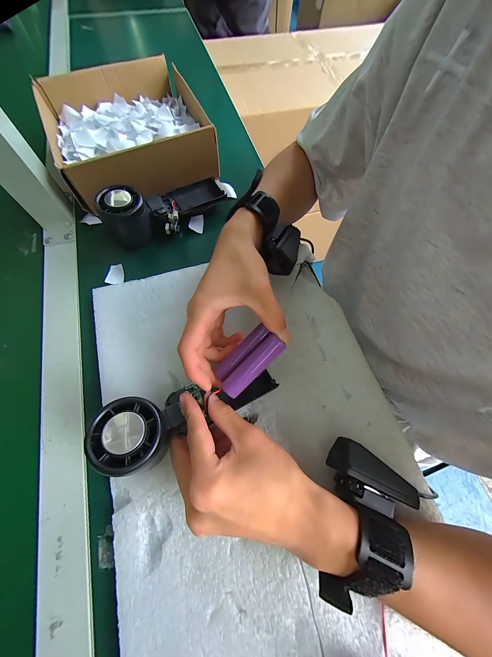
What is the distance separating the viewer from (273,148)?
0.674 metres

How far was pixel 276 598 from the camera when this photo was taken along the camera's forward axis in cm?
19.0

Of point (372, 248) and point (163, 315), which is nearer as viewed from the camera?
point (372, 248)

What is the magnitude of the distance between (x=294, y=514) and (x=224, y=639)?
0.401 feet

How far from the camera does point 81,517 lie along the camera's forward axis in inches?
8.40

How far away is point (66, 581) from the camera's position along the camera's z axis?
7.75 inches

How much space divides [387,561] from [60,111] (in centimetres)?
64.3

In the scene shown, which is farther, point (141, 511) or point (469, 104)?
point (141, 511)

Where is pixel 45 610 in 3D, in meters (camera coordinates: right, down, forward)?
(-0.159, 0.223, 0.189)

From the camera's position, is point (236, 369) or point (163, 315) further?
point (163, 315)

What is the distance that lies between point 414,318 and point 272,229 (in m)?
0.168

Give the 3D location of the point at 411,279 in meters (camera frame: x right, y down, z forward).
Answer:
(0.143, -0.043, 0.206)

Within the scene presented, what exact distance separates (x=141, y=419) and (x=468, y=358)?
254 mm

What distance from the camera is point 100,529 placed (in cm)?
21.1

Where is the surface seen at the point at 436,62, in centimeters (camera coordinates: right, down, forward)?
(13.3, -18.5, 16.7)

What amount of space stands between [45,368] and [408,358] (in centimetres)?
36.8

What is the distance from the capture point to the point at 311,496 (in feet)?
0.546

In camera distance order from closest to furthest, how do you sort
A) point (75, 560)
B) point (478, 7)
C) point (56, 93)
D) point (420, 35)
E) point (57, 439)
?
1. point (478, 7)
2. point (420, 35)
3. point (75, 560)
4. point (57, 439)
5. point (56, 93)

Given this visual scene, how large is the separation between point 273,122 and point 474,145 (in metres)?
0.598

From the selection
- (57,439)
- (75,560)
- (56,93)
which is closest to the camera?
(75,560)

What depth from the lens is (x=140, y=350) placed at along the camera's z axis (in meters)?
0.263

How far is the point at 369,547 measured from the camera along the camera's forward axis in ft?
0.508

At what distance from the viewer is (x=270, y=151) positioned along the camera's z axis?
0.678 meters
